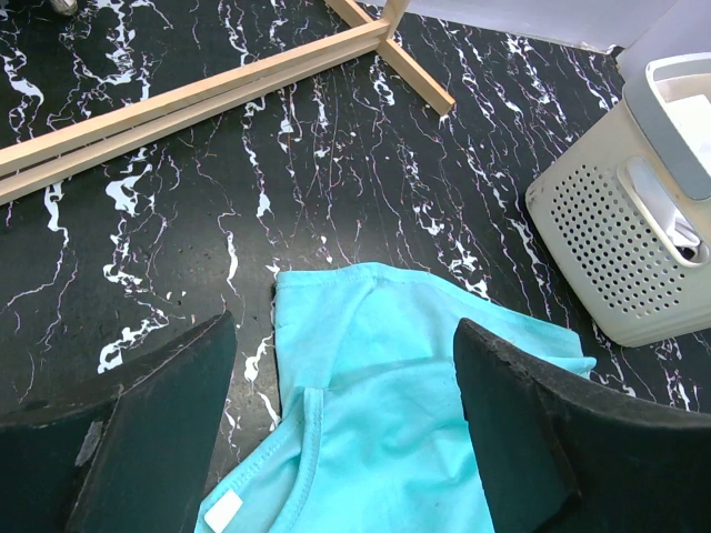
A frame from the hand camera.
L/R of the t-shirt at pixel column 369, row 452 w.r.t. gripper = right
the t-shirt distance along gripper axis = 3 centimetres
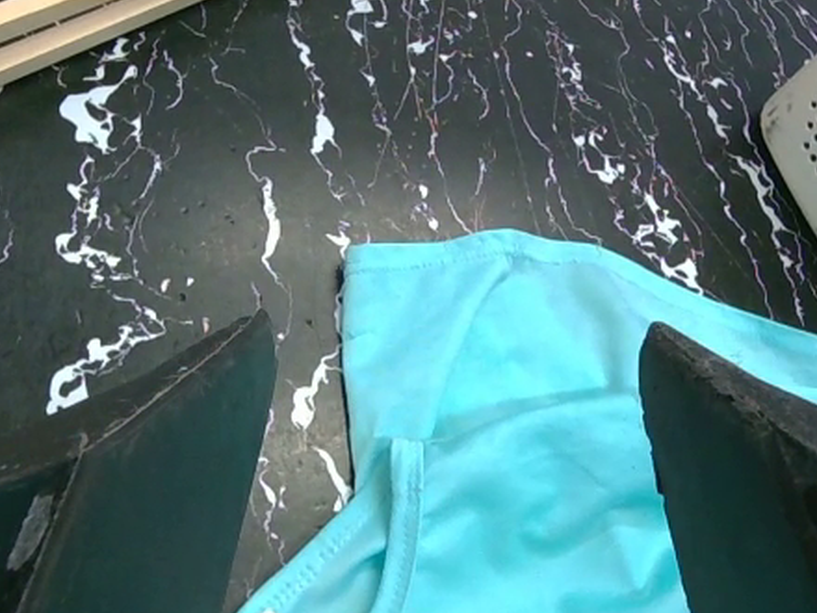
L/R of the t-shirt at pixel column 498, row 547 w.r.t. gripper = right
